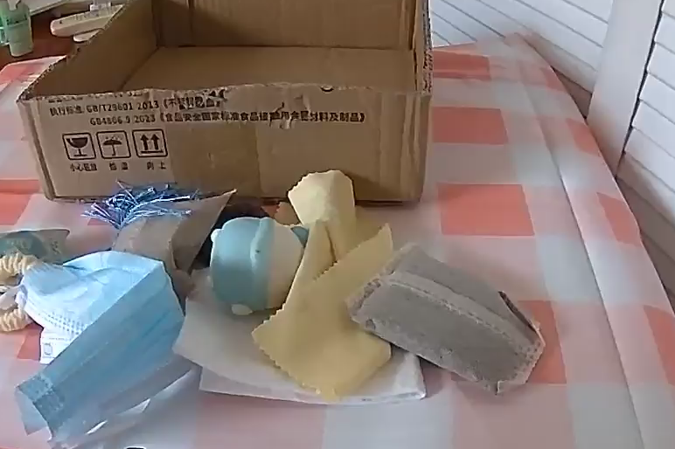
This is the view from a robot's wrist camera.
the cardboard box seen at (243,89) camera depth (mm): 336
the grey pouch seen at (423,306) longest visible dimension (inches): 3.4
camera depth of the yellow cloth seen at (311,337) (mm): 294
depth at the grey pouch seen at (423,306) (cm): 30.2
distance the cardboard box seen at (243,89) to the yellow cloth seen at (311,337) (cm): 14.5
